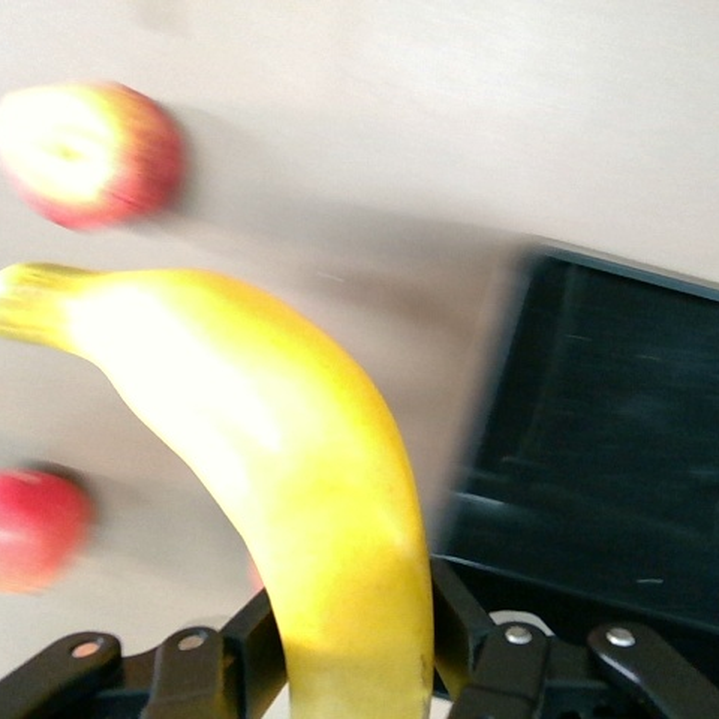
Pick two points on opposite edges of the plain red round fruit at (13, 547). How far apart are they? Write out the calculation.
True size ≈ 7.9 cm
Opposite edges: (13, 469), (13, 592)
Size in the image = 592 - 469 = 123 px
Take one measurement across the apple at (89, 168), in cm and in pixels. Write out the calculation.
True size ≈ 6.7 cm
Opposite edges: (89, 84), (89, 228)
Size in the image = 228 - 84 = 144 px
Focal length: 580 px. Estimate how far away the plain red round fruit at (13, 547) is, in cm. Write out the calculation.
Distance = focal length * true size / size in the image = 580 * 7.9 / 123 = 37.3 cm
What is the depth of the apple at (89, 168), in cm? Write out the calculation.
Distance = focal length * true size / size in the image = 580 * 6.7 / 144 = 27.0 cm
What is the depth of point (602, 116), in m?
0.288
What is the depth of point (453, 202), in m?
0.312
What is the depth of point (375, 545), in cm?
11.1
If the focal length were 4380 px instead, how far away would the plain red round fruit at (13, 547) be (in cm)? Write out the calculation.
Distance = focal length * true size / size in the image = 4380 * 7.9 / 123 = 281.3 cm
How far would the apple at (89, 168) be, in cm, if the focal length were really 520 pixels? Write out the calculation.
Distance = focal length * true size / size in the image = 520 * 6.7 / 144 = 24.2 cm
